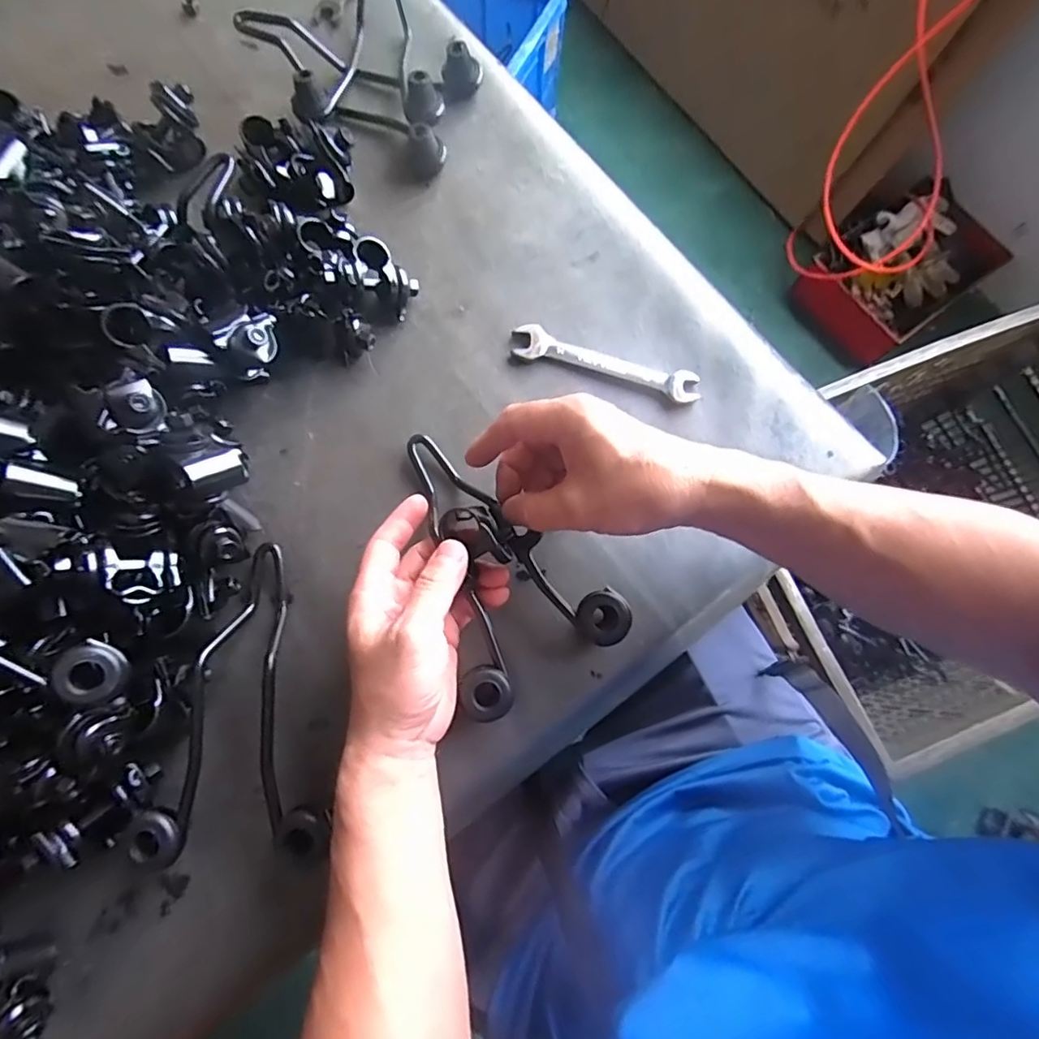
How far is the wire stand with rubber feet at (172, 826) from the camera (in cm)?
34.4
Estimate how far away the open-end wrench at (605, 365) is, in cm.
41.9
